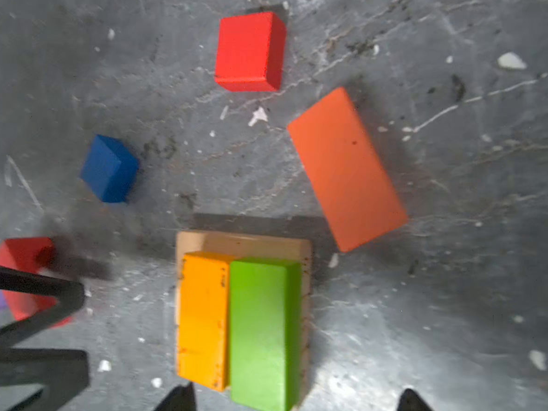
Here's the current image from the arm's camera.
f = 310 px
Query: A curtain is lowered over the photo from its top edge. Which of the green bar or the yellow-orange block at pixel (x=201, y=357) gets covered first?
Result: the green bar
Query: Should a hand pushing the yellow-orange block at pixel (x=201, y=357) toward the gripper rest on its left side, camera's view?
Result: yes
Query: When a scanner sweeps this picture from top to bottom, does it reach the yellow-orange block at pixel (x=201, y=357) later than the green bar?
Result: yes
